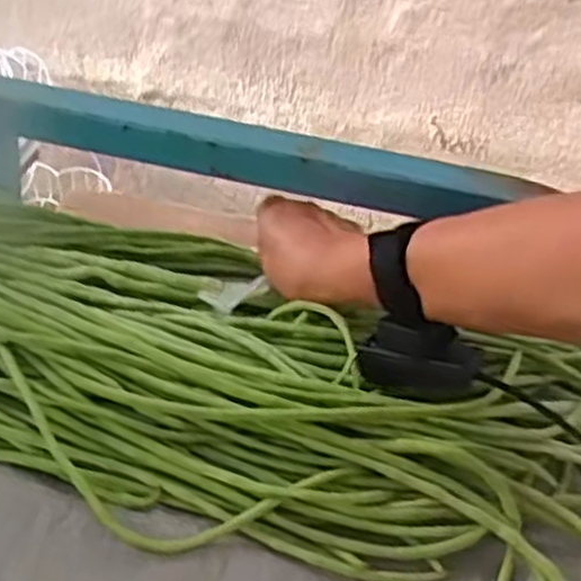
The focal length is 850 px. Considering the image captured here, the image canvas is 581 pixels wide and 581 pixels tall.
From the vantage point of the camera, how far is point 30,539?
18.16 inches

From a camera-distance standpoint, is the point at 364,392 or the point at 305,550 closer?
the point at 305,550

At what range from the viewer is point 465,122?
2.019 meters

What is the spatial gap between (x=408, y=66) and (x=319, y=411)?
5.231 feet

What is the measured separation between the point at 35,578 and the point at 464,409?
0.276 metres

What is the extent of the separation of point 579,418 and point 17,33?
1.720 m

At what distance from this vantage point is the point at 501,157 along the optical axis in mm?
2077

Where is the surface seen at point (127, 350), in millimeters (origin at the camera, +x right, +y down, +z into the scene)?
(-102, 38, 521)

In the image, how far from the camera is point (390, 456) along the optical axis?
0.502 meters

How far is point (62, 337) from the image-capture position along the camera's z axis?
1.713ft

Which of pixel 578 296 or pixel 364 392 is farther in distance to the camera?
pixel 364 392

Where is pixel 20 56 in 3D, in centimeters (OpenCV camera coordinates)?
(-60.6, -52.3, 188.6)

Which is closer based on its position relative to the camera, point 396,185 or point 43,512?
point 43,512

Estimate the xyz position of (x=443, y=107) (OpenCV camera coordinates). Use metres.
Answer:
(0.337, -0.409, 2.005)

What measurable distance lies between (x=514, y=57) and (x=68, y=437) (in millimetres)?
1683

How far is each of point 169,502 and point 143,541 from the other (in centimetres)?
3.3

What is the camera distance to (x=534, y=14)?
1941 mm

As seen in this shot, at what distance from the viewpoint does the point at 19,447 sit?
508 millimetres

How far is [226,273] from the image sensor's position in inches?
26.34

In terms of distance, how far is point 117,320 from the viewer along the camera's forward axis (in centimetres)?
56.0

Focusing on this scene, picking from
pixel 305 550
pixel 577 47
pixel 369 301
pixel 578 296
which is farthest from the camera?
pixel 577 47

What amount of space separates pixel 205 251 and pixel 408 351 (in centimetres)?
21.7

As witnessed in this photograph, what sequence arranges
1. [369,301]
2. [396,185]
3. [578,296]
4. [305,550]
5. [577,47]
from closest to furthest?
[578,296] → [305,550] → [369,301] → [396,185] → [577,47]
